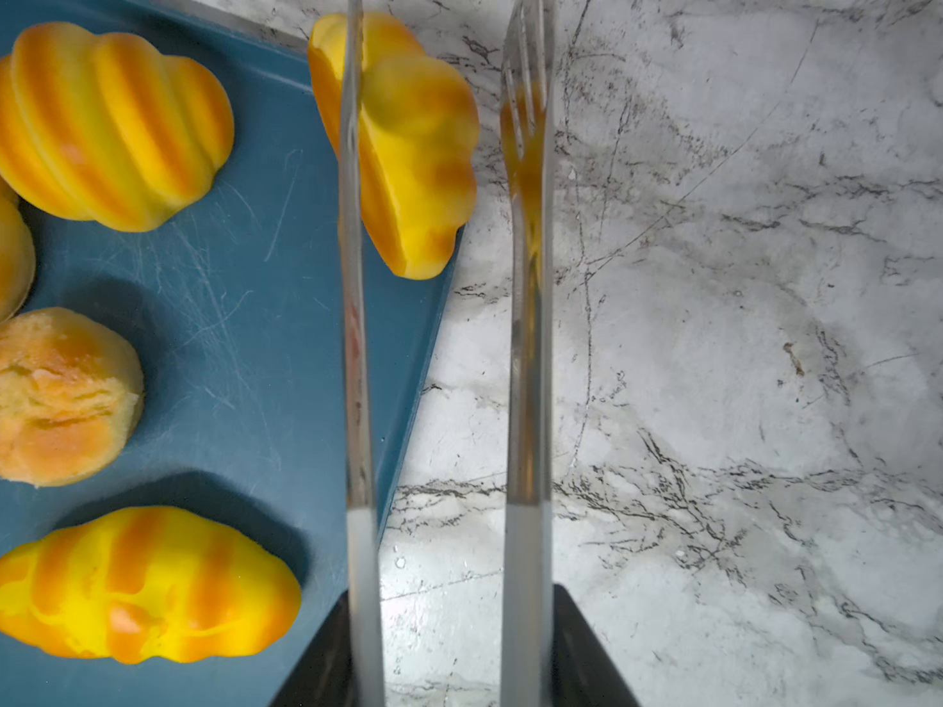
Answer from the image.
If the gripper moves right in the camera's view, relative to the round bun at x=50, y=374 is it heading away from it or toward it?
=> away from it
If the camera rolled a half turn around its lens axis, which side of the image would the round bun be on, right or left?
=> right
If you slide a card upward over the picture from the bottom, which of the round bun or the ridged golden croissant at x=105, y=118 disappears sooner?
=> the round bun
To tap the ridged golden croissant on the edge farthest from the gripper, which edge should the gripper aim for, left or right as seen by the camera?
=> left
